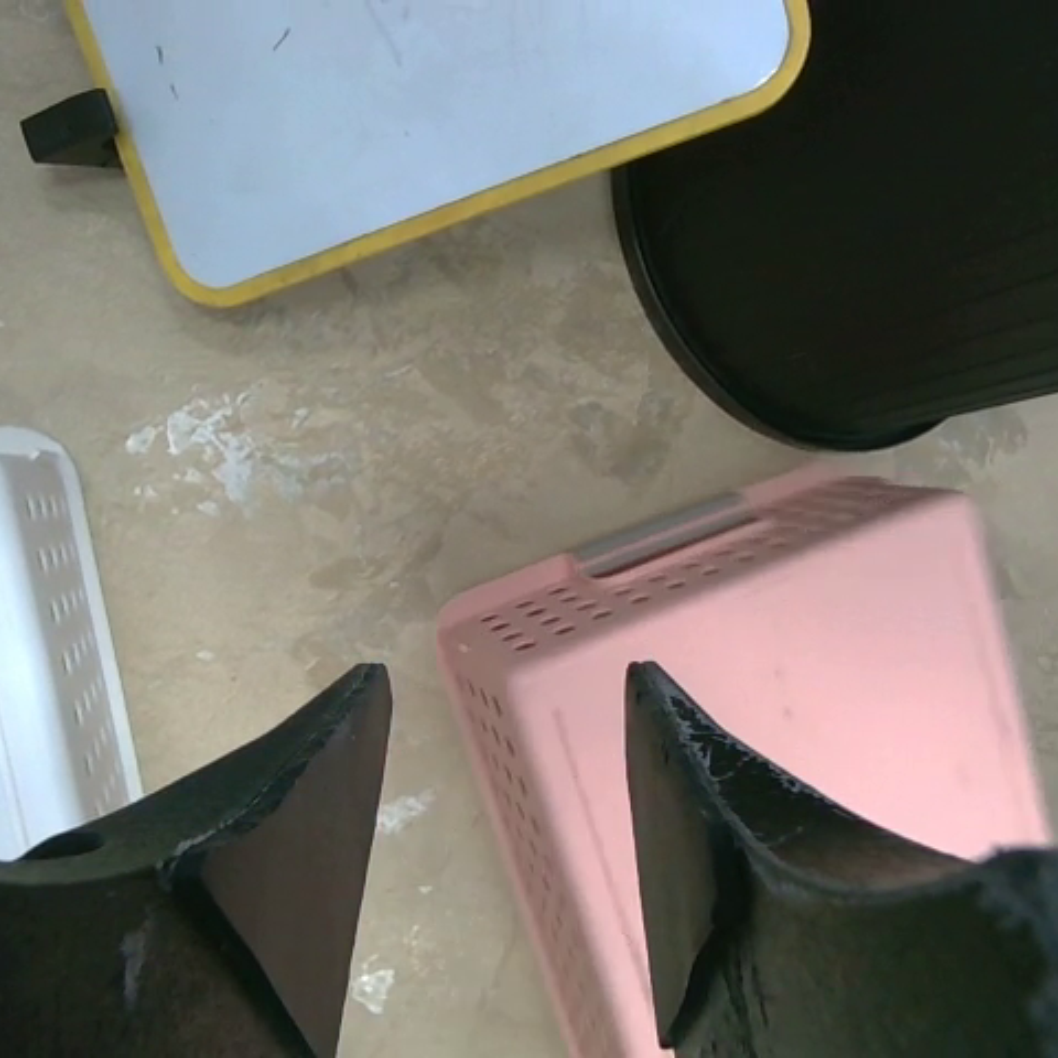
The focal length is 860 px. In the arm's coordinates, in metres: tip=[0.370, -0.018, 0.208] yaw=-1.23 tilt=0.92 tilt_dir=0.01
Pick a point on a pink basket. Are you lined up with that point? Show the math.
Pink basket: pixel (818, 607)
Spot straight below the gripper: (328, 612)
Gap right in the picture ≈ 0.153 m
Gap up in the picture ≈ 0.003 m
Picture right, in the arm's axes = (cos(yaw), sin(yaw)) = (cos(-1.23), sin(-1.23)) = (0.334, -0.942)
Picture up, in the arm's axes = (-sin(yaw), cos(yaw)) = (0.942, 0.334)
Move = gap right × picture right + gap up × picture up = 0.153 × (0.334, -0.942) + 0.003 × (0.942, 0.334) = (0.054, -0.143) m
New position = tip + move = (0.370, -0.018) + (0.054, -0.143) = (0.424, -0.161) m
Distance to move = √(0.054² + (-0.143)²) = 0.153 m
Lined up (within 0.02 m)? 0.153 ≥ 0.02, so no
